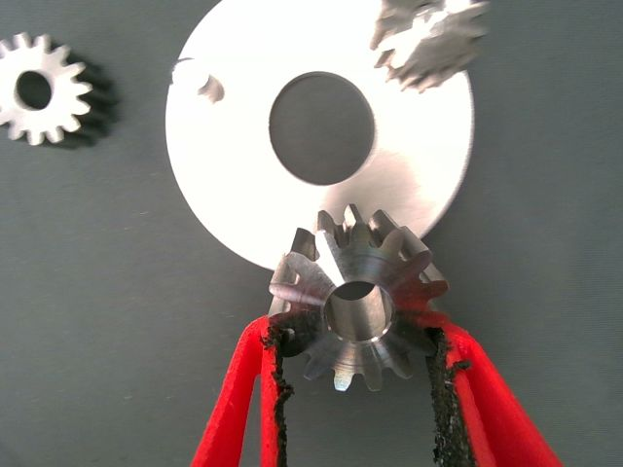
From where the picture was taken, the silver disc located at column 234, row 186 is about 0.173 m away.
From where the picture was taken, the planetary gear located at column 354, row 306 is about 0.099 m away.
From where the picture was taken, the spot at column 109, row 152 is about 0.171 m away.
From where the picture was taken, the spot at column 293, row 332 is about 0.090 m away.
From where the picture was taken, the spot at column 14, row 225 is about 0.174 m away.
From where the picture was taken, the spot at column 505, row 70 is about 0.174 m away.
